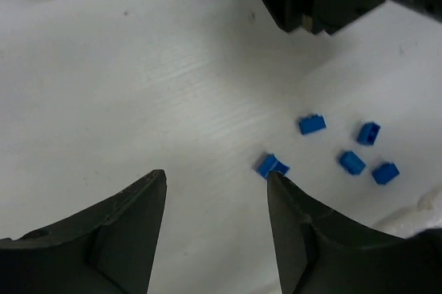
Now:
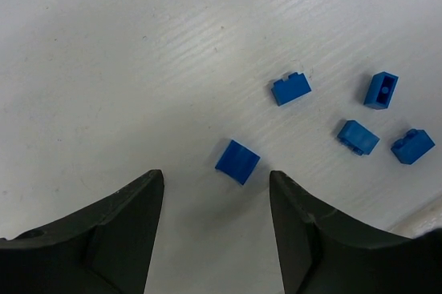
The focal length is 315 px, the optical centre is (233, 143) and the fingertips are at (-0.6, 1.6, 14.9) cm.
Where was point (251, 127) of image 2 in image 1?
[282, 147]
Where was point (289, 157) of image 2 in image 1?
[305, 171]
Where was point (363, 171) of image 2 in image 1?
[353, 185]
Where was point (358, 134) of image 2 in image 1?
[353, 160]
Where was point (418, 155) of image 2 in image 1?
[388, 179]
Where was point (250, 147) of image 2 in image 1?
[281, 160]
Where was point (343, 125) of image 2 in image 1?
[343, 153]
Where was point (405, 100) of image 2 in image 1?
[384, 143]
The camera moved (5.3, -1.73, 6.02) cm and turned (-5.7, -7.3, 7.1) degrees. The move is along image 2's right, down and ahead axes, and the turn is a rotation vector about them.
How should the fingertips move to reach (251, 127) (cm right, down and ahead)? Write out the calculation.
In image 1: (282, 147)
Lens distortion: small
With the camera's turn undone = (282, 147) rotated by (5.7, 7.3, -7.1) degrees = (323, 106)
Disparity in x = 323 - 251 = 72 px
Pixels from centre = 323 - 233 = 90 px
Depth = (focal length * move right - pixels from centre * move ahead) / disparity = (315 * 5.3 - 90 * 6.02) / 72 = (1669.5 - 541.8) / 72 = 1127.7 / 72 = 15.7 cm
Right of the camera = (x - centre x) * depth / focal length = (251 - 233) * 15.7 / 315 = 0.9 cm
Down from the camera = (y - centre y) * depth / focal length = (127 - 143) * 15.7 / 315 = -0.8 cm
From the fingertips = (right, down, depth) - fingertips = (0.9, -0.8, 15.7) - (-0.6, 1.6, 14.9) = (1.5, -2.4, 0.8) cm
Would closing now pinch that exact spot? no
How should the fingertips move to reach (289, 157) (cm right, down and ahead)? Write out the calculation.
In image 1: (305, 171)
Lens distortion: small
With the camera's turn undone = (305, 171) rotated by (5.7, 7.3, -7.1) degrees = (350, 128)
Disparity in x = 350 - 289 = 61 px
Pixels from centre = 350 - 233 = 117 px
Depth = (focal length * move right - pixels from centre * move ahead) / disparity = (315 * 5.3 - 117 * 6.02) / 61 = (1669.5 - 704.34) / 61 = 965.16 / 61 = 15.8 cm
Right of the camera = (x - centre x) * depth / focal length = (289 - 233) * 15.8 / 315 = 2.8 cm
Down from the camera = (y - centre y) * depth / focal length = (157 - 143) * 15.8 / 315 = 0.7 cm
From the fingertips = (right, down, depth) - fingertips = (2.8, 0.7, 15.8) - (-0.6, 1.6, 14.9) = (3.4, -0.9, 0.9) cm
Would closing now pinch that exact spot? maybe
